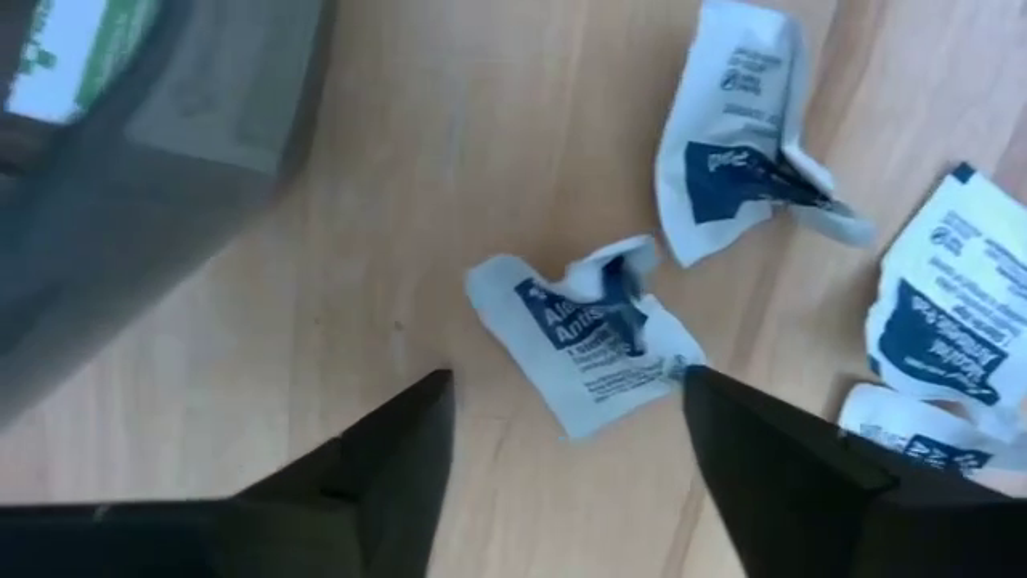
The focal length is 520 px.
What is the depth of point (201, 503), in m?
0.036
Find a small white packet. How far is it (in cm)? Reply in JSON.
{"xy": [600, 345], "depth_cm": 10.7}
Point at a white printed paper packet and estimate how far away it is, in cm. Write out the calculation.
Position in the image: (947, 320)
Opposite edges: (945, 179), (945, 398)
Size in pixels = 398 − 179 = 219 px
Actual size ≈ 5.0 cm
Depth = focal length × actual size ÷ size in pixels = 520 × 5.0 ÷ 219 = 11.9 cm
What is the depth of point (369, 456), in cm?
6.8
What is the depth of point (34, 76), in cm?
6.7
